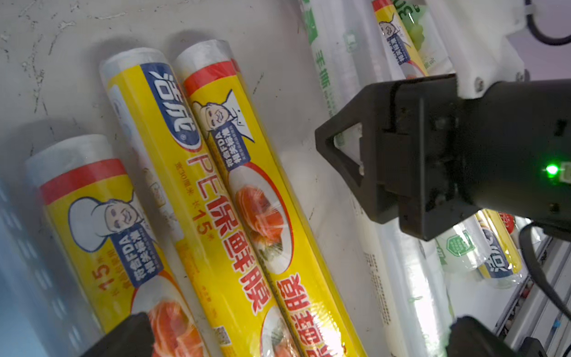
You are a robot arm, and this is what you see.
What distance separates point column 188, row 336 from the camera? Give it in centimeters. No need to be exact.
It's roughly 17 centimeters from the lens.

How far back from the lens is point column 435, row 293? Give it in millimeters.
The depth is 217 millimeters.

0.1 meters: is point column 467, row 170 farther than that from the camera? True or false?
true

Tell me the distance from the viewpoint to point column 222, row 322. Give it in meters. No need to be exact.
Somewhere near 0.18 meters.

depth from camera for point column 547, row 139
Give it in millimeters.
Roughly 114 millimeters from the viewpoint.

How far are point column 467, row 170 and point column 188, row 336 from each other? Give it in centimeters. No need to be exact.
About 16 centimeters.

